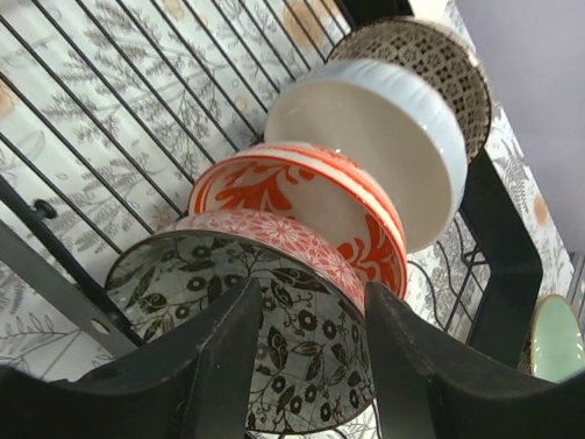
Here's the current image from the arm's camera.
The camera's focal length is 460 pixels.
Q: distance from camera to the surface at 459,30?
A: approx. 50.5 centimetres
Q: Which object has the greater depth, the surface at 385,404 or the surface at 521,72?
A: the surface at 521,72
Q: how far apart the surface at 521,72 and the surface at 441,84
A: approx. 36.4 centimetres
